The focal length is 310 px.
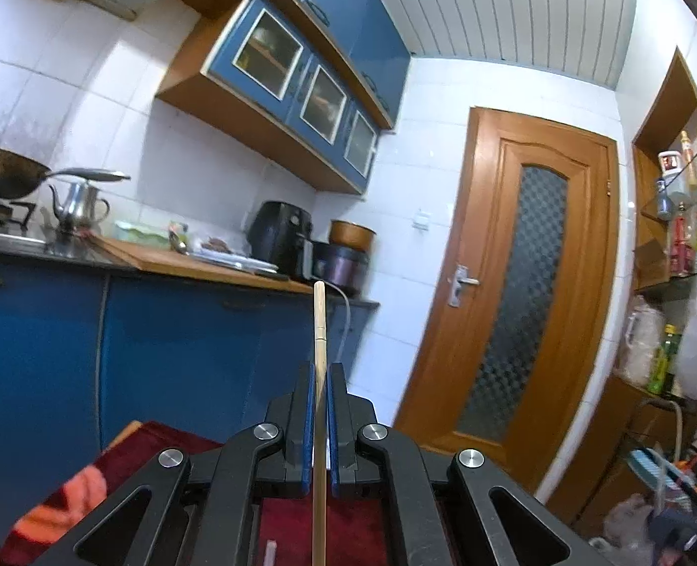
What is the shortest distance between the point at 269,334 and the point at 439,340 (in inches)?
30.18

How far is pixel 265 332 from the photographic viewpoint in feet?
2.80

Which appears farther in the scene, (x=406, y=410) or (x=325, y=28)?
(x=406, y=410)

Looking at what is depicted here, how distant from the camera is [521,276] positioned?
1.21 metres

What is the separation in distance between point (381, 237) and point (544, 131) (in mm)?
1059

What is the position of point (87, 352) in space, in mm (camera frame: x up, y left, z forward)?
(-125, 468, 396)

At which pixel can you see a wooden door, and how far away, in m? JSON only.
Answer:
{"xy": [525, 288], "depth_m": 1.204}

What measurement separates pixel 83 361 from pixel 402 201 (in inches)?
58.30

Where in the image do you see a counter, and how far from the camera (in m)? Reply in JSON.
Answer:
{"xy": [211, 269], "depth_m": 0.622}

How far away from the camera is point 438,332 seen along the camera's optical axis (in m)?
1.30

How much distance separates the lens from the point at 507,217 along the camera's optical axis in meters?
1.24

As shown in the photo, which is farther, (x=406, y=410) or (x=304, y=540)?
(x=406, y=410)

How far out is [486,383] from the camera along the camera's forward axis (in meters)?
1.22

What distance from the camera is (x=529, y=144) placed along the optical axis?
4.001 ft

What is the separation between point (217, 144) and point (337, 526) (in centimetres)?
126.9

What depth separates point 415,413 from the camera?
1.30 m

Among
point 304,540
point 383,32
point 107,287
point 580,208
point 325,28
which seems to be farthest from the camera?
point 383,32

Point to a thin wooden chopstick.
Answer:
[319,328]

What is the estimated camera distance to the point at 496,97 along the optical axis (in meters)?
1.34

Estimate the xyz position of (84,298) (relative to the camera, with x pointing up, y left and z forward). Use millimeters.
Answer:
(-24, 446, 380)
